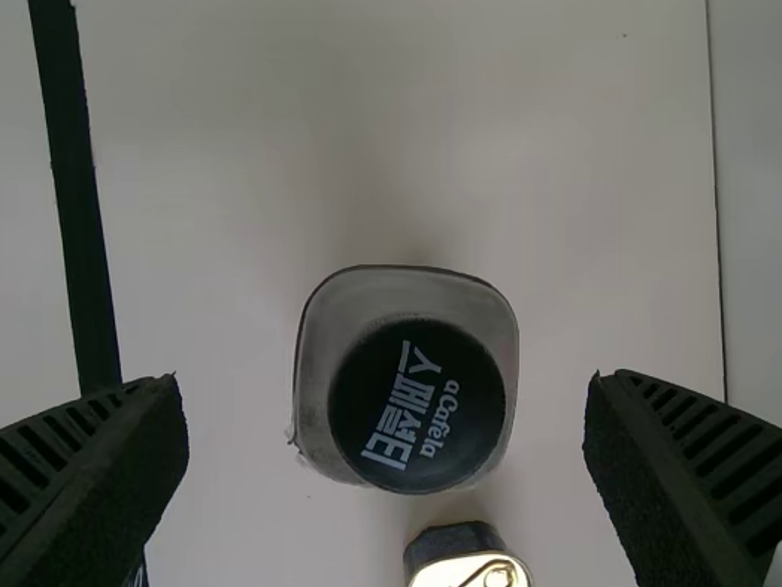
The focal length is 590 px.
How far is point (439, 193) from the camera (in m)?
0.284
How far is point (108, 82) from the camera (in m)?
0.269
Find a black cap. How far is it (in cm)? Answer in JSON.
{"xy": [418, 398], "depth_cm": 12.6}
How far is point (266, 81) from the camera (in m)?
0.274
